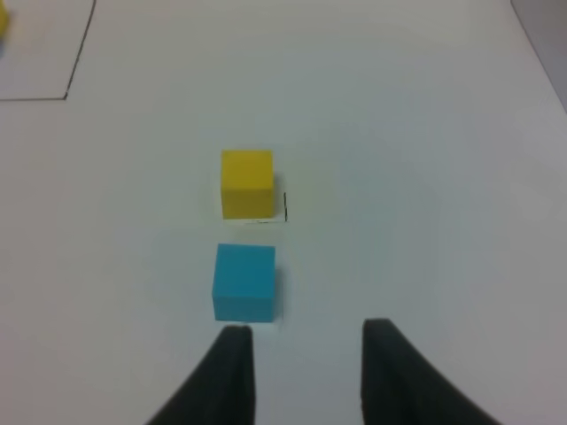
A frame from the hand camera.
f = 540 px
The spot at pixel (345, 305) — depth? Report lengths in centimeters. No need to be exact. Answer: 40
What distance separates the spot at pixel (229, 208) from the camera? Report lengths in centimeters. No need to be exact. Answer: 43
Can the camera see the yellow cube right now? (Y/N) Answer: Y
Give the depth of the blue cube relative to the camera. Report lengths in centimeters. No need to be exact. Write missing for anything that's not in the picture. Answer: 36
